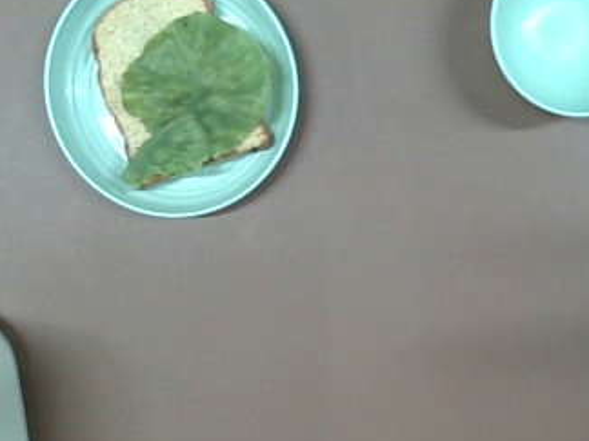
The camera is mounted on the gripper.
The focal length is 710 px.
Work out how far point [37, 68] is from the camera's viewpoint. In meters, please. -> 0.607 m.
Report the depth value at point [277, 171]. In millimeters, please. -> 592 mm.
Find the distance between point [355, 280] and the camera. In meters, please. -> 0.591 m.
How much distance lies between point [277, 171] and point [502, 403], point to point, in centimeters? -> 27.7 cm.
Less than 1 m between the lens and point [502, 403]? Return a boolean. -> True
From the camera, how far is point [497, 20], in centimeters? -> 52.6 cm.
